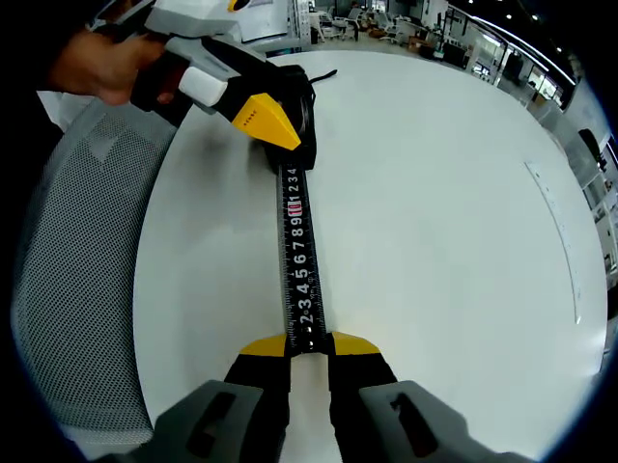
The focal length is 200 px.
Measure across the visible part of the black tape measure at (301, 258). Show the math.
Physical size ≈ 2.3 cm
Opposite edges: (281, 260), (316, 257)
Size in the image = sqrt((316 - 281)^2 + (260 - 257)^2) = 35 px
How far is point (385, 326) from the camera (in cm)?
12.5
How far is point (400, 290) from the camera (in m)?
0.134
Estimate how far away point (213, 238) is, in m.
0.159
